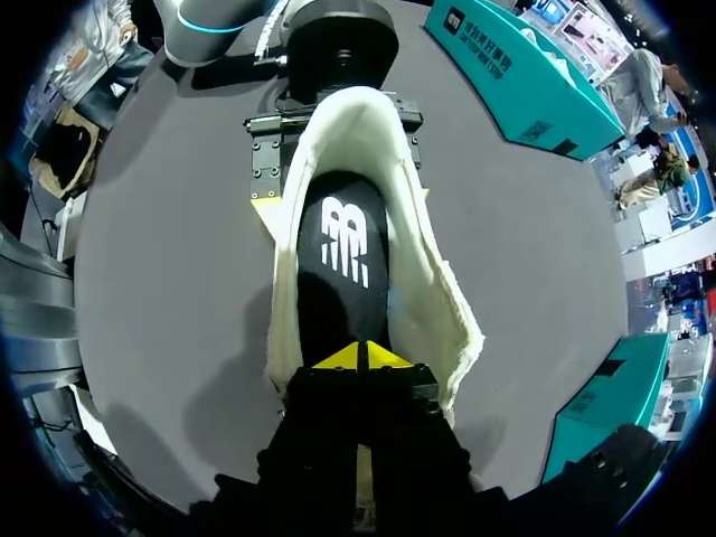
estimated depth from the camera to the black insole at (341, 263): 14 centimeters
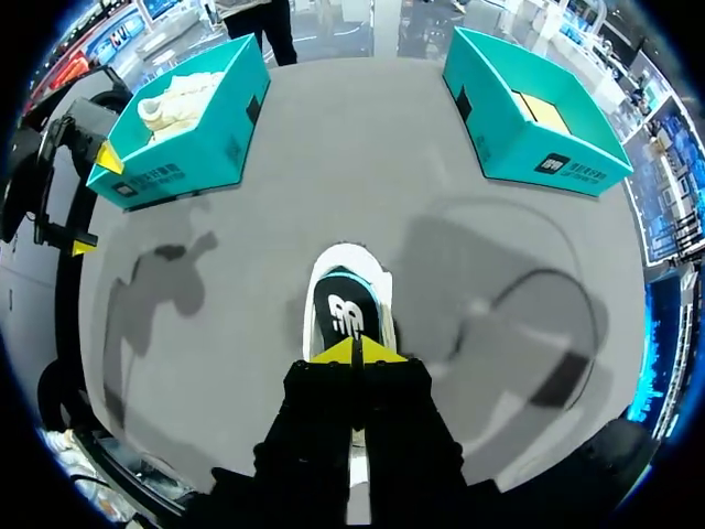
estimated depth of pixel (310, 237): 31 centimeters
